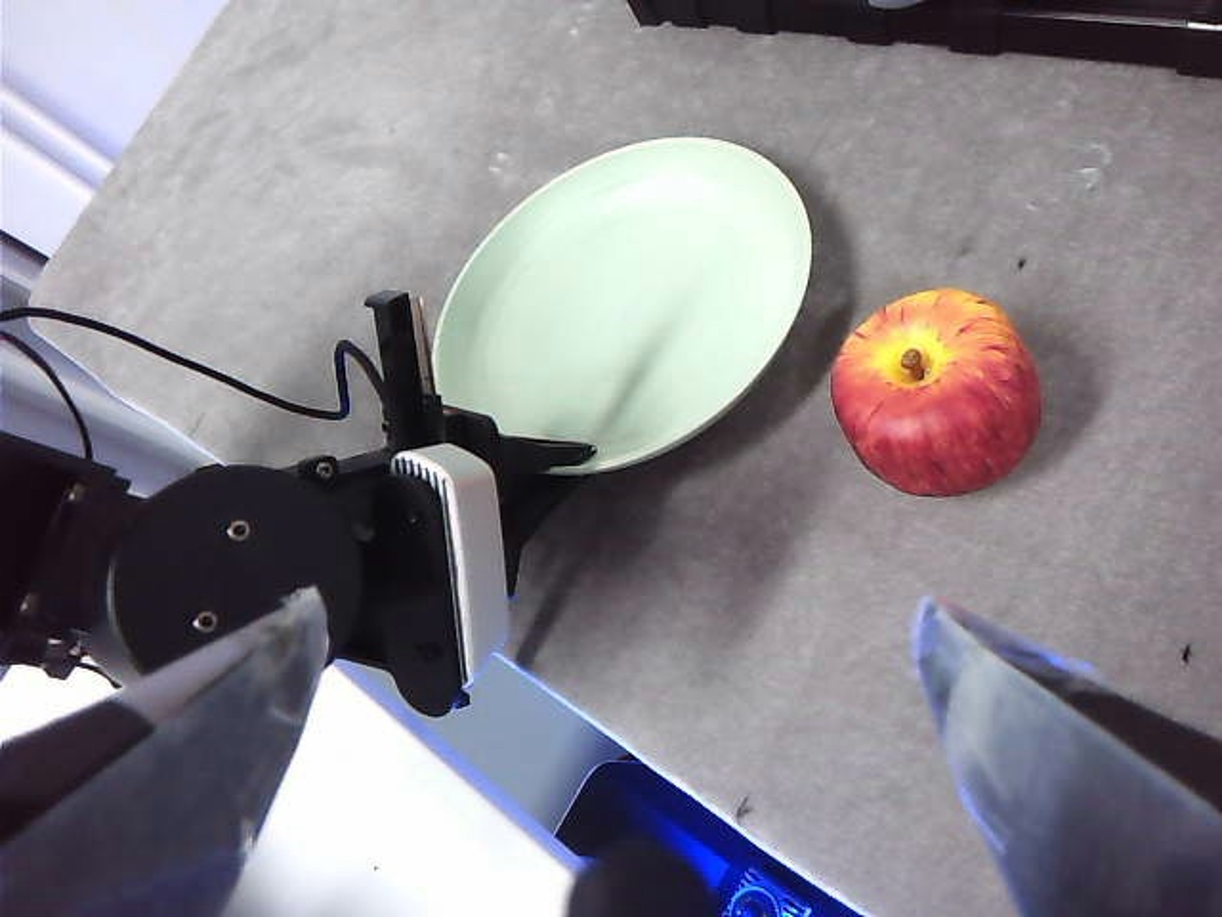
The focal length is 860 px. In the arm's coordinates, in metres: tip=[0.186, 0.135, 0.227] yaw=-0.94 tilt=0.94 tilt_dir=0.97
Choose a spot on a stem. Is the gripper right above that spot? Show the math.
Stem: pixel (913, 360)
Going straight down, the gripper lands at: (869, 797)
Error right in the image ≈ 0.044 m
Error up in the image ≈ 0.134 m
Image right, in the arm's axes = (cos(yaw), sin(yaw)) = (cos(-0.94), sin(-0.94)) = (0.590, -0.808)
Image up, in the arm's axes = (-sin(yaw), cos(yaw)) = (0.808, 0.590)
Move = error right × image right + error up × image up = 0.044 × (0.590, -0.808) + 0.134 × (0.808, 0.590) = (0.134, 0.044) m
Target = tip + move = (0.186, 0.135) + (0.134, 0.044) = (0.320, 0.179) m
Length of the move = √(0.134² + 0.044²) = 0.141 m
Lined up (within 0.02 m)? 0.141 ≥ 0.02, so no
